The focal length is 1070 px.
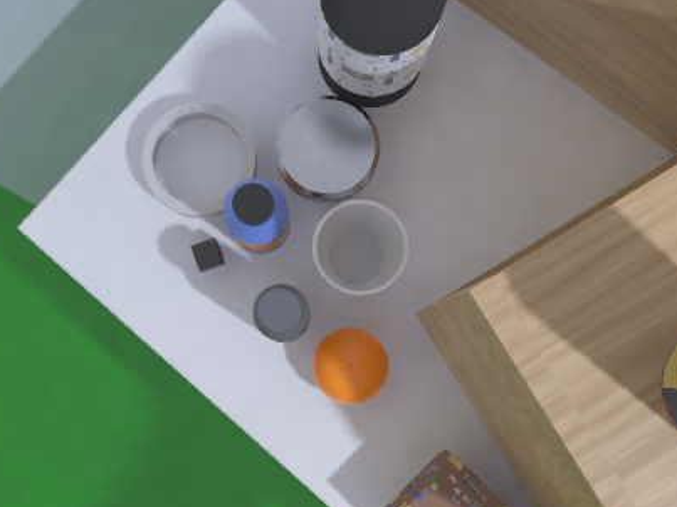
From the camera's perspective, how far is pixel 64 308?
1501 millimetres

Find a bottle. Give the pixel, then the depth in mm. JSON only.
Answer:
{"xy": [281, 313], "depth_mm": 755}

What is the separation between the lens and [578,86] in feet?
2.962

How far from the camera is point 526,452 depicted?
73.3 centimetres

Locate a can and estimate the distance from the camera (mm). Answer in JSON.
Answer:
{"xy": [326, 150], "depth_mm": 860}

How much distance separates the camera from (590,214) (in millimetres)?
881

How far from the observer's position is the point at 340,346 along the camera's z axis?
828mm

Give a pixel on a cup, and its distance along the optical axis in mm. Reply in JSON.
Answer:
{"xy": [360, 247], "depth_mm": 884}

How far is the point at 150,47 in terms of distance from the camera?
4.464 ft

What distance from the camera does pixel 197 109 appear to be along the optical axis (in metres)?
0.872
